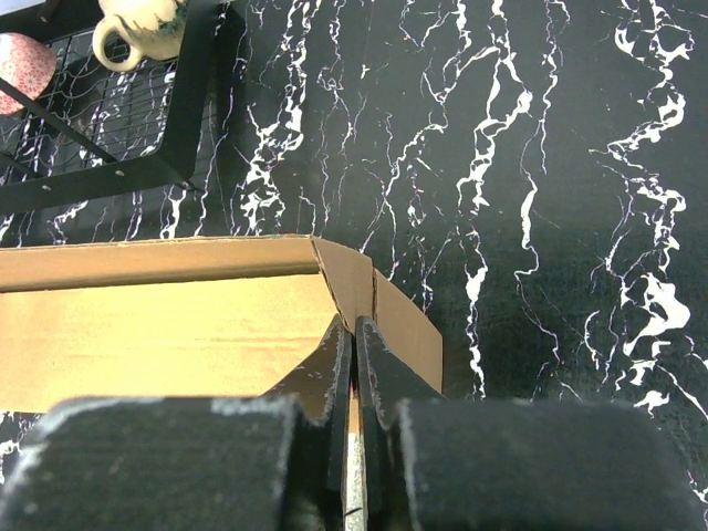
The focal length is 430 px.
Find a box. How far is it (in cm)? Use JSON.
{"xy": [193, 315], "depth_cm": 19.7}
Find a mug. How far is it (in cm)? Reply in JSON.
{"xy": [151, 24], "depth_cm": 46.7}
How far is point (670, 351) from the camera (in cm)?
28.1
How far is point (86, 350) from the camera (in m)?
0.21
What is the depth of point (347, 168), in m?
0.41
